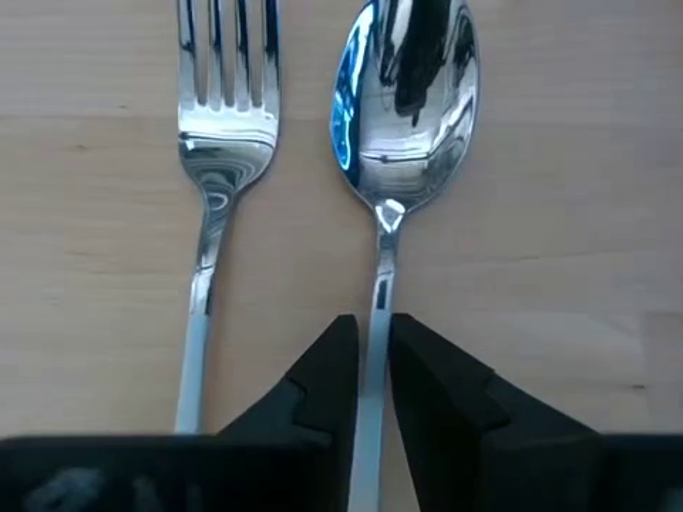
### What's the camera depth reading for the spot at pixel [650, 195]?
Options: 37.7 centimeters | 25.6 centimeters | 11.8 centimeters | 17.4 centimeters
11.8 centimeters

### Tell me how far into the scene the spot at pixel [148, 225] sits, measured from the camera.
Options: 18.1 centimeters | 28.6 centimeters | 45.0 centimeters | 11.5 centimeters
11.5 centimeters

### Now determine: the spot at pixel [521, 485] or the spot at pixel [656, 239], which is farther from the camera?
Options: the spot at pixel [656, 239] | the spot at pixel [521, 485]
the spot at pixel [656, 239]

### Judging from the image, how far is the spot at pixel [140, 26] from the spot at pixel [521, 485]?
Options: 9.4 centimeters | 13.6 centimeters
13.6 centimeters

### Find the distance between the spot at pixel [106, 225] and the camera.
Options: 6.2 centimeters | 11.5 centimeters
11.5 centimeters

